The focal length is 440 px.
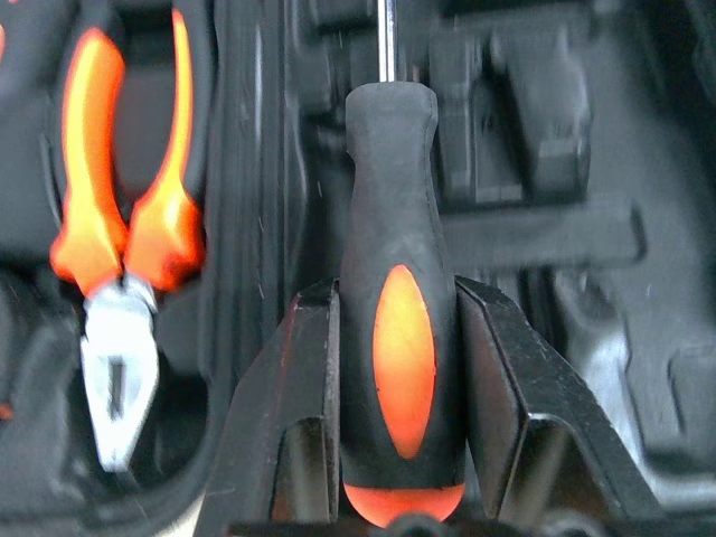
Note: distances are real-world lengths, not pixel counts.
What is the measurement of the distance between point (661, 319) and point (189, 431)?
123 mm

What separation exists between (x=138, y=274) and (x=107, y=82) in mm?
69

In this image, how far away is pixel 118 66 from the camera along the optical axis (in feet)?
0.47

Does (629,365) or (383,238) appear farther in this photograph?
(629,365)

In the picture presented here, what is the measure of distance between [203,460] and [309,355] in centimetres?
5.8

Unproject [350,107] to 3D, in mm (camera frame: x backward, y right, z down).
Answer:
(-94, -1, -34)

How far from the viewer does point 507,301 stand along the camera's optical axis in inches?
2.98

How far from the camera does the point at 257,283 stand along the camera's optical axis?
11.0 cm

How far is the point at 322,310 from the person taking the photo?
75 millimetres

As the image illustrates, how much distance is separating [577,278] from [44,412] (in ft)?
0.47

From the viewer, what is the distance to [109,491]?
10.3 centimetres

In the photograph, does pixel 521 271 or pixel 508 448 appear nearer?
pixel 508 448

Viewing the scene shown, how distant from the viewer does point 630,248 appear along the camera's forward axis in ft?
0.39

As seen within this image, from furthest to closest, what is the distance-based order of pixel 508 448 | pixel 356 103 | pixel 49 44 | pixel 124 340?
pixel 49 44 → pixel 124 340 → pixel 356 103 → pixel 508 448

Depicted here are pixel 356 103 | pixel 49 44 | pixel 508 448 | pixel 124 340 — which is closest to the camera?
pixel 508 448

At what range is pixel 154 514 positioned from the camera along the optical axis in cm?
9.9

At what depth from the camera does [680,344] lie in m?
0.11

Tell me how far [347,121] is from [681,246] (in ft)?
0.31

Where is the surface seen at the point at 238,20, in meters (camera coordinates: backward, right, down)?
(-0.131, -0.036, -0.075)

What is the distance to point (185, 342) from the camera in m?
0.11

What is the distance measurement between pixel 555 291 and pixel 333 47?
94mm

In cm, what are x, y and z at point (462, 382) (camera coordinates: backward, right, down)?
(-7.7, 1.8, 2.0)

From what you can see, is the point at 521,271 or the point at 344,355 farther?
the point at 521,271
